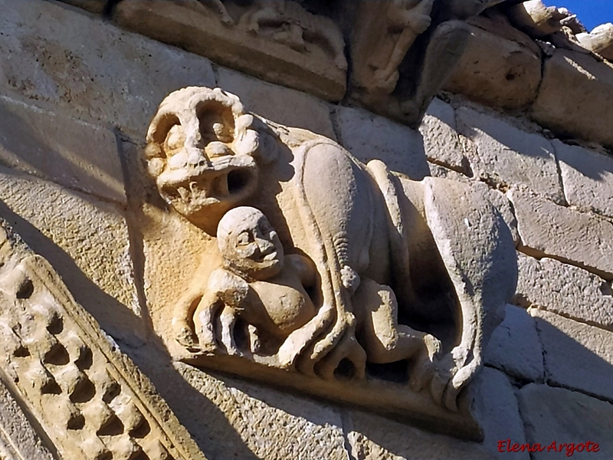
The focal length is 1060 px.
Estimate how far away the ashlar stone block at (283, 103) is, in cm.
272.7
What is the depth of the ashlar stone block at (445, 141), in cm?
376.6
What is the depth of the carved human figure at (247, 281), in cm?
206.4
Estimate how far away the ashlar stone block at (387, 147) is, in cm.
287.7
